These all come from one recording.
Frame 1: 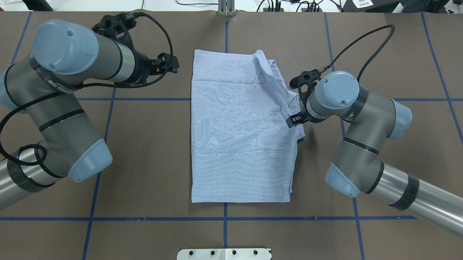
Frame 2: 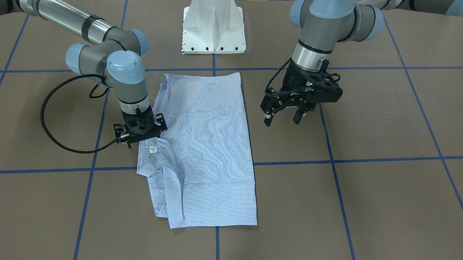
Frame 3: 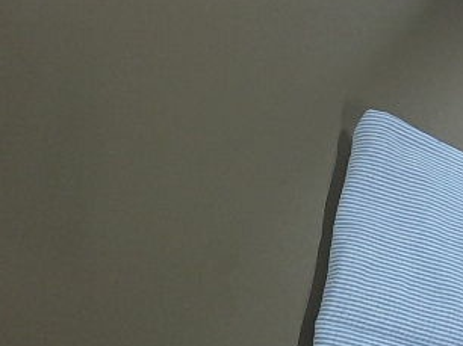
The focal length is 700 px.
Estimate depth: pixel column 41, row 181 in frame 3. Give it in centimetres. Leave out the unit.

37.4

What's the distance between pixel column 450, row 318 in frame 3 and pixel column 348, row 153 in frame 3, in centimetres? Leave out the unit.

11.4

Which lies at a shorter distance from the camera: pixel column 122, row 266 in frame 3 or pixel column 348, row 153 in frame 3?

pixel column 122, row 266 in frame 3

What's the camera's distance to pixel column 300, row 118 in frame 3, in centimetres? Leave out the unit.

42.6

